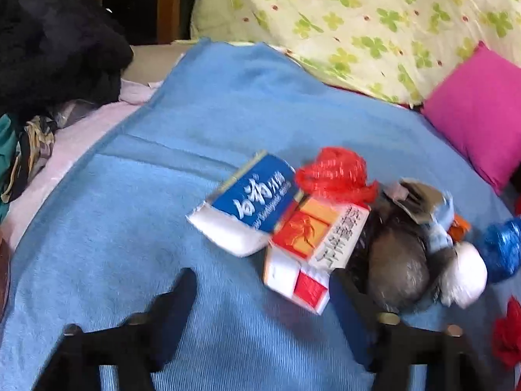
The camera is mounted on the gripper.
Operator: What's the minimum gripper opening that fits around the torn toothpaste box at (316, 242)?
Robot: 46 mm
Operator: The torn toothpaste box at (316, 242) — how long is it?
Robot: 73 mm
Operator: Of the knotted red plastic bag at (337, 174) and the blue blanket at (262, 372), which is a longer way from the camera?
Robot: The knotted red plastic bag
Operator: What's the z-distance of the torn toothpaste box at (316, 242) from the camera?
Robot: 140 mm
